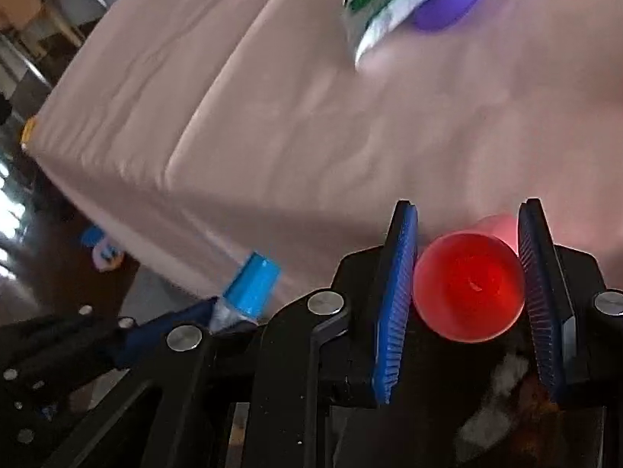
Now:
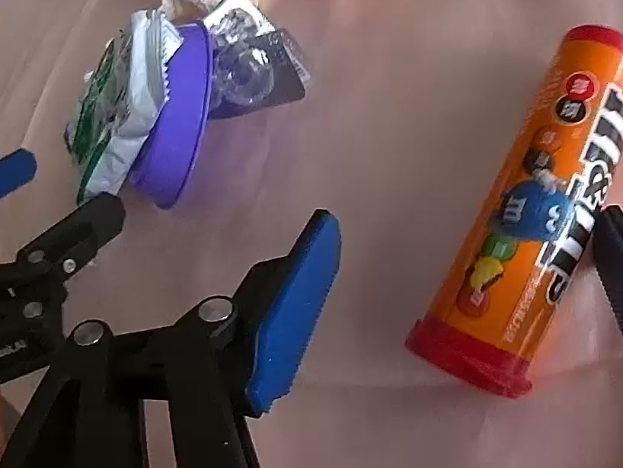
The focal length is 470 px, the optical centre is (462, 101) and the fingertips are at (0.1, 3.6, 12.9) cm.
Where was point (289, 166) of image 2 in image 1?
[530, 14]
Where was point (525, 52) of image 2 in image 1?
out of view
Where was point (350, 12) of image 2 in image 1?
out of view
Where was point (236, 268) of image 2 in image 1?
[496, 57]
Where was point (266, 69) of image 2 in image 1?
out of view
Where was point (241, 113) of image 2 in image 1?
out of view
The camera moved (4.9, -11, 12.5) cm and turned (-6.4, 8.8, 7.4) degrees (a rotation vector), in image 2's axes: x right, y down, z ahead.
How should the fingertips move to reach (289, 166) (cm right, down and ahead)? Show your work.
Same point in image 1: (530, 14)
Lens distortion: small
Corrected for the turn = (530, 14) rotated by (6.4, -8.8, -7.4) degrees = (443, -44)
Disparity in y = -44 - 166 = -210 px
Pixels from centre = -44 - 101 = -145 px
Depth = (focal length * move down - pixels from centre * move ahead) / disparity = (470 * (-11) - (-145) * 12.5) / (-210) = (-5170 - (-1812.5)) / (-210) = -3357.5 / (-210) = 16.0 cm
Right of the camera ≈ -6.2 cm
Down from the camera ≈ 2.3 cm
From the fingertips = (right, down, depth) - fingertips = (-6.2, 2.3, 16.0) - (0.1, 3.6, 12.9) = (-6.3, -1.3, 3.1) cm
Between the fingers? no
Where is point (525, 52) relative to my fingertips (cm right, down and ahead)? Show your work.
Same point in image 1: out of view, so can't triangulate
Depth ≈ 15.5 cm
Right of the camera = (x - centre x) * depth / focal length = (525 - 462) * 15.5 / 470 = 2.1 cm
Down from the camera = (y - centre y) * depth / focal length = (52 - 101) * 15.5 / 470 = -1.6 cm
From the fingertips = (right, down, depth) - fingertips = (2.1, -1.6, 15.5) - (0.1, 3.6, 12.9) = (2.0, -5.2, 2.6) cm
Between the fingers? no
